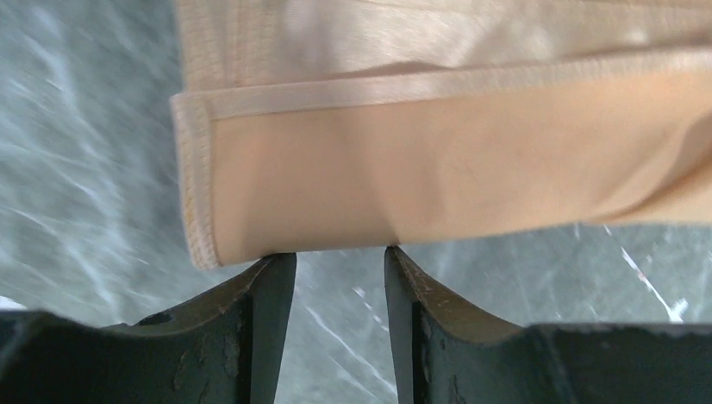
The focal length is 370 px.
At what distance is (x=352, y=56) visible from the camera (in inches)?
4.57

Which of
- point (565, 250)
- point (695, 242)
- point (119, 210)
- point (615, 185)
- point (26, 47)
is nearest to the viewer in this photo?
point (26, 47)

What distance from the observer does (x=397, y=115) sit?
12.7 centimetres

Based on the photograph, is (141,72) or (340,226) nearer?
(141,72)

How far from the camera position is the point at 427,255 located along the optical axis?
17.0cm

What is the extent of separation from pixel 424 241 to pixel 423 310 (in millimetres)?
74

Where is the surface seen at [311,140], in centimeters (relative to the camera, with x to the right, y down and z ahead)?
(-1.5, -2.1, 12.5)

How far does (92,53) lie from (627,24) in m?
0.173

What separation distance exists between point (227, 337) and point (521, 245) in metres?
0.153

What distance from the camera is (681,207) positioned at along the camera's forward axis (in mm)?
168

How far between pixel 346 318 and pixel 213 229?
3.13 inches

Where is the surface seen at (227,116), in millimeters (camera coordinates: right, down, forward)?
(-40, -27, 115)

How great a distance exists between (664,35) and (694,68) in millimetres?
21

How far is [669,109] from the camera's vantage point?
0.485 ft

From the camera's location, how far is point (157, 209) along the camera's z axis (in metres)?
0.131

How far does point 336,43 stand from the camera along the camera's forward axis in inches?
4.47

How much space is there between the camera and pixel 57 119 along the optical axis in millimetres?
111

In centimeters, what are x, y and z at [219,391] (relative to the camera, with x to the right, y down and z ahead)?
(-2.4, 3.3, 6.4)

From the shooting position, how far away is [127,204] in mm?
127

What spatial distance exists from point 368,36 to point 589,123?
0.304 ft

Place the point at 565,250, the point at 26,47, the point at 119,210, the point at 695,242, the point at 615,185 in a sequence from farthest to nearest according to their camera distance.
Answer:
the point at 695,242
the point at 565,250
the point at 615,185
the point at 119,210
the point at 26,47

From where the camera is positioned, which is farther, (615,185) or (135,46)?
(615,185)

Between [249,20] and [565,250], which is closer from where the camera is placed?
[249,20]
